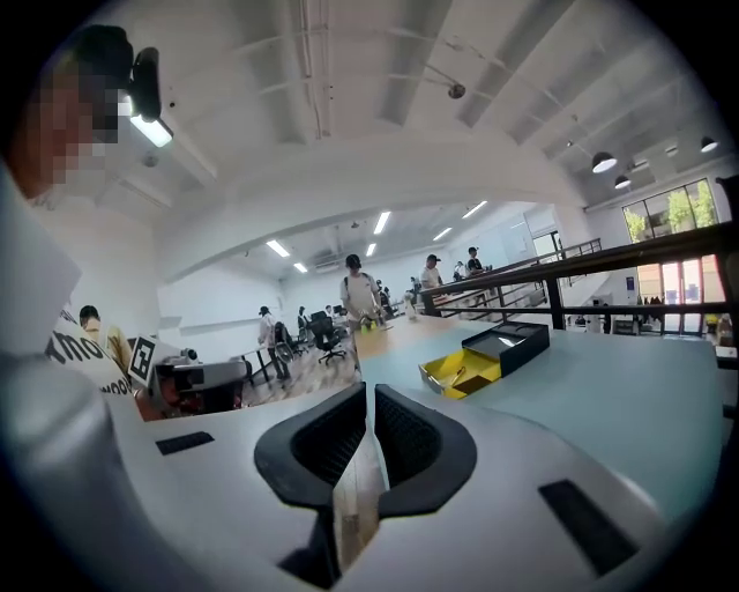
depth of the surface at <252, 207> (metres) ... 1.76
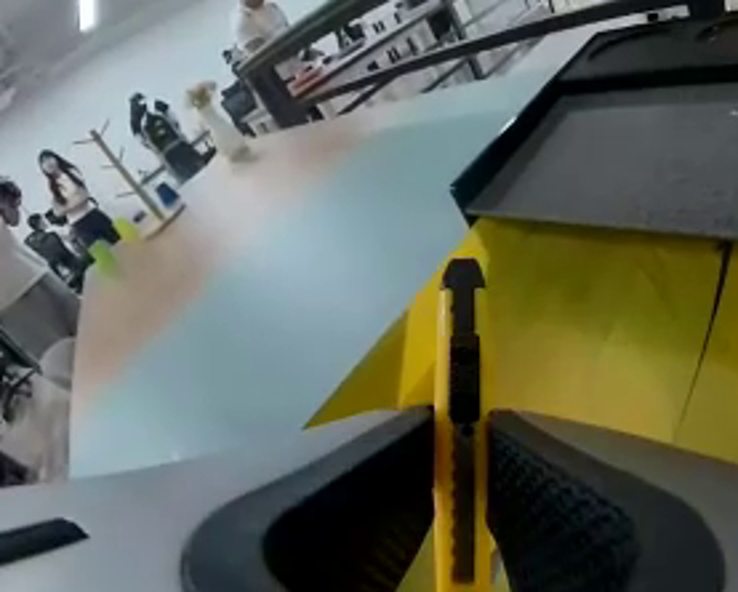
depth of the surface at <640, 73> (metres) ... 0.20
